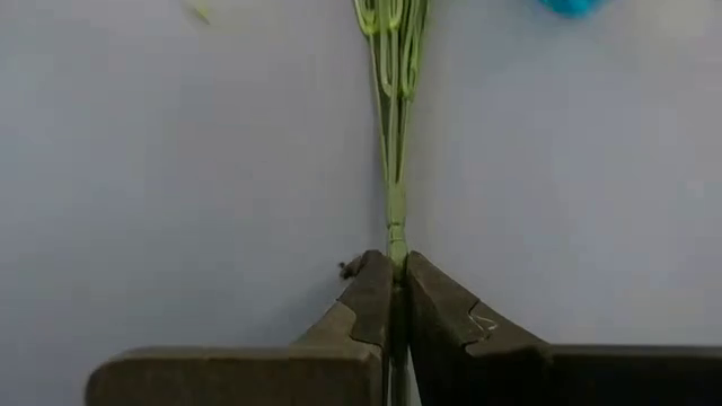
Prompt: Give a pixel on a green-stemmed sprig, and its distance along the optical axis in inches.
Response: x=393, y=102, 5 in

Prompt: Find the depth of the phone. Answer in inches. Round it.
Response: phone not visible

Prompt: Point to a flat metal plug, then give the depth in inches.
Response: not in this picture

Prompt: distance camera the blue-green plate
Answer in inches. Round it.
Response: can't see any blue-green plate

